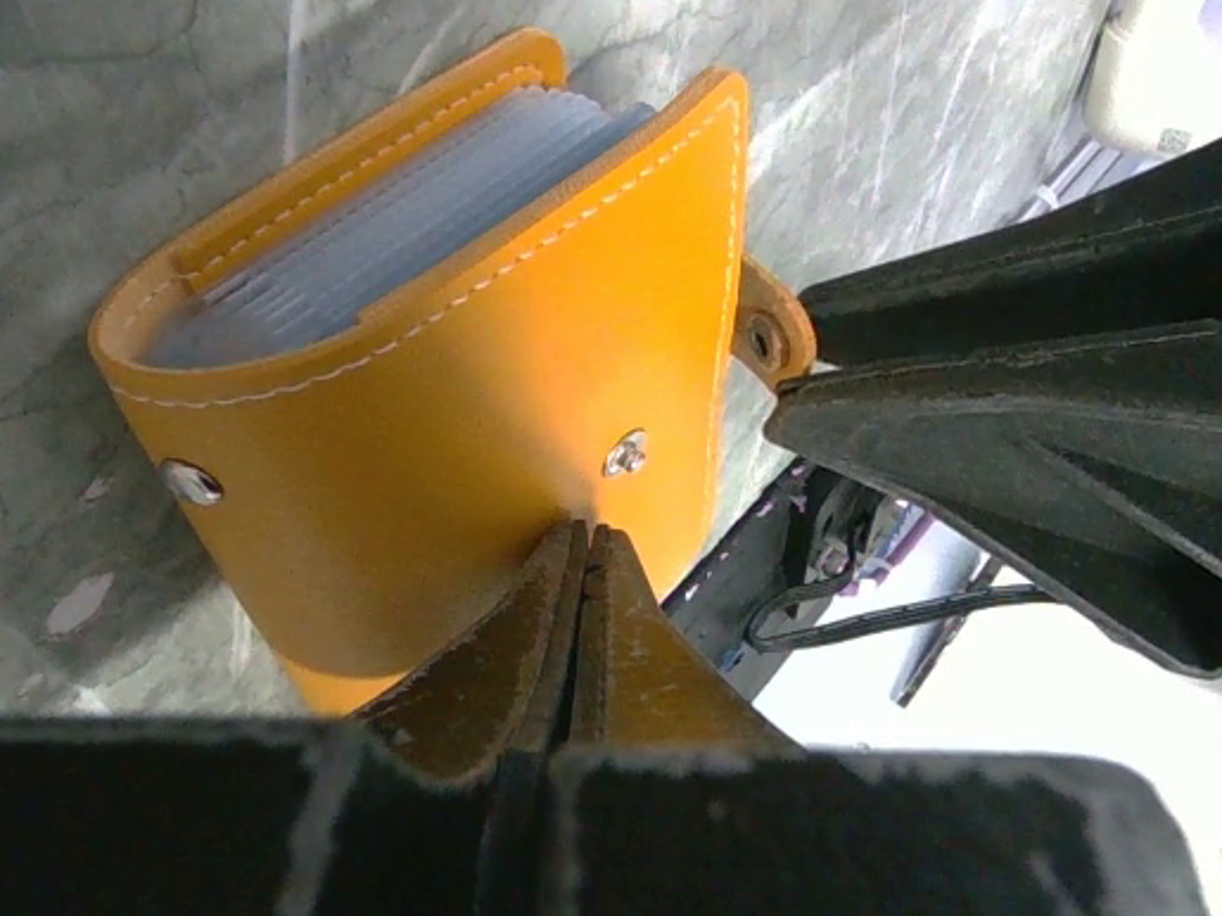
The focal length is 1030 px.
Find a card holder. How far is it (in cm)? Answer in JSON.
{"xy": [380, 454], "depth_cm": 10.6}
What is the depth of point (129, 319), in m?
0.100
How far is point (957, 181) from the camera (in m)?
0.321
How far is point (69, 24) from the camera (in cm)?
8.8
